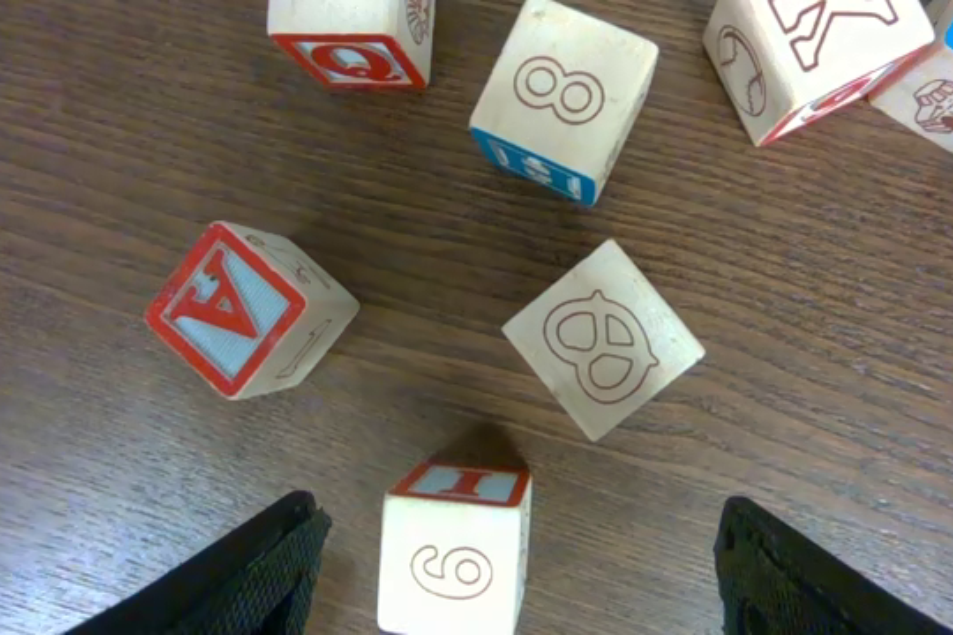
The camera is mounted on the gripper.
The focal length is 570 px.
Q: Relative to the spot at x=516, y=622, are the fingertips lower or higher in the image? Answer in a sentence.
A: In the image, the fingertips appear higher than the spot at x=516, y=622.
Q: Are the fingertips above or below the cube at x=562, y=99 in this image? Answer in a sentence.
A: In the image, the fingertips are below the cube at x=562, y=99.
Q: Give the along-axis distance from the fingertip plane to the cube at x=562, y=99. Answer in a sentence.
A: The forward distance from the fingertips along the tool axis to the cube at x=562, y=99 is 0.058 meters.
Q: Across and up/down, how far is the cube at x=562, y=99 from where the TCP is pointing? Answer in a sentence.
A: To line the gripper up with the cube at x=562, y=99, it should move 0.010 meters to the right and 0.062 meters up.
